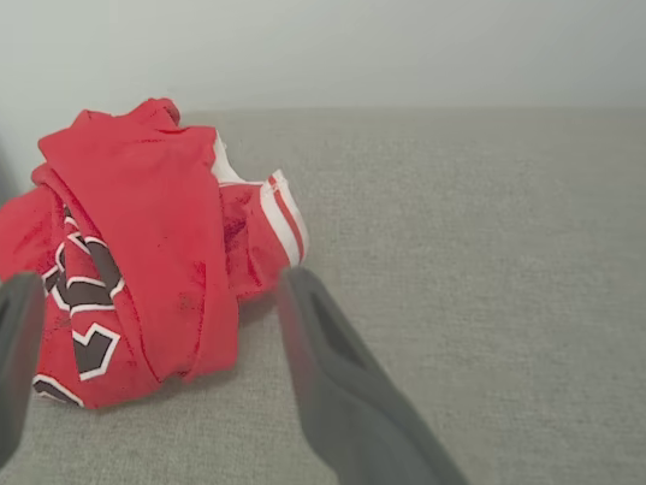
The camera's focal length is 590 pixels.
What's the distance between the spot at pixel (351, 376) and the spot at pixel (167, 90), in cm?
65.4 centimetres
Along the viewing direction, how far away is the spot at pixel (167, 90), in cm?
67.5 centimetres
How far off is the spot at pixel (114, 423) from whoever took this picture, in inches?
9.6 inches
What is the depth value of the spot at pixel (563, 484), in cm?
23.1 centimetres
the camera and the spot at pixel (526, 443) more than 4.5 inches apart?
Yes
